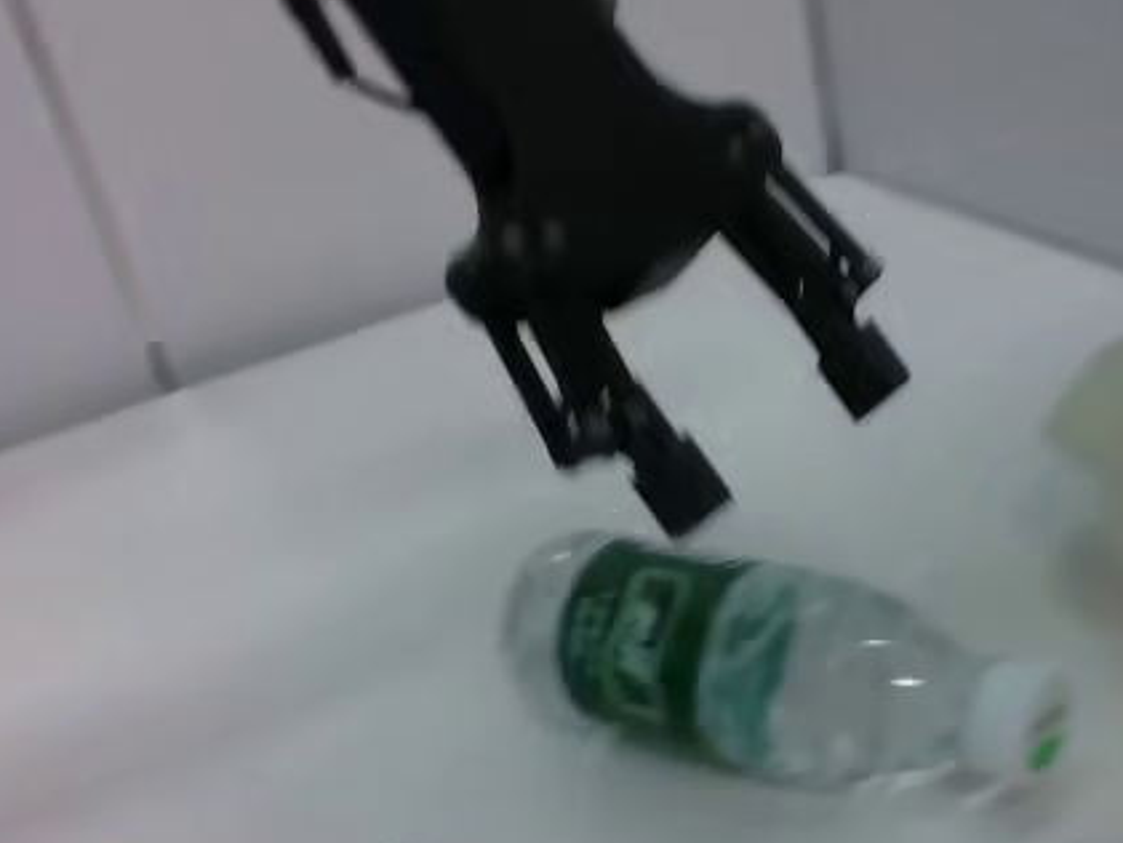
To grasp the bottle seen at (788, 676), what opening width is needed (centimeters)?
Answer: 6.1 cm
